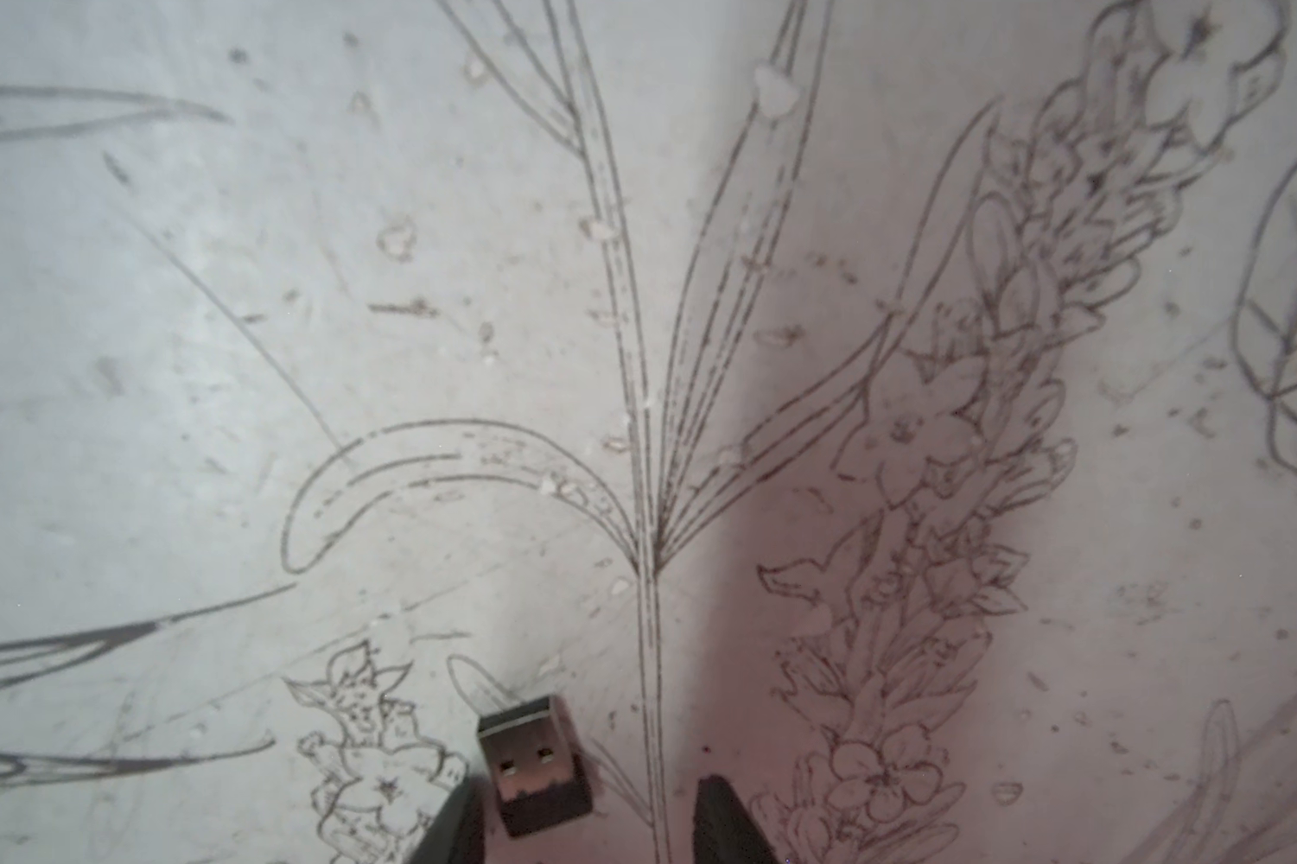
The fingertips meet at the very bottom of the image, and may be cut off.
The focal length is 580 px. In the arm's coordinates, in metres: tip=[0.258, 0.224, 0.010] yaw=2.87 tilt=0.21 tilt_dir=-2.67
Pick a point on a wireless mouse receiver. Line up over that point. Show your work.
Wireless mouse receiver: at (537, 765)
Spot straight below the gripper: (593, 805)
Gap right in the image ≈ -0.010 m
Gap up in the image ≈ 0.009 m
Image right, in the arm's axes = (cos(yaw), sin(yaw)) = (cos(2.87), sin(2.87)) = (-0.963, 0.268)
Image up, in the arm's axes = (-sin(yaw), cos(yaw)) = (-0.268, -0.963)
Move = gap right · image right + gap up · image up = -0.010 · (-0.963, 0.268) + 0.009 · (-0.268, -0.963) = (0.007, -0.011) m
New position = tip + move = (0.258, 0.224) + (0.007, -0.011) = (0.265, 0.213) m
Length of the move = √(0.007² + (-0.011)²) = 0.013 m
Lined up before the move (within 0.02 m)? 0.013 < 0.02, so yes
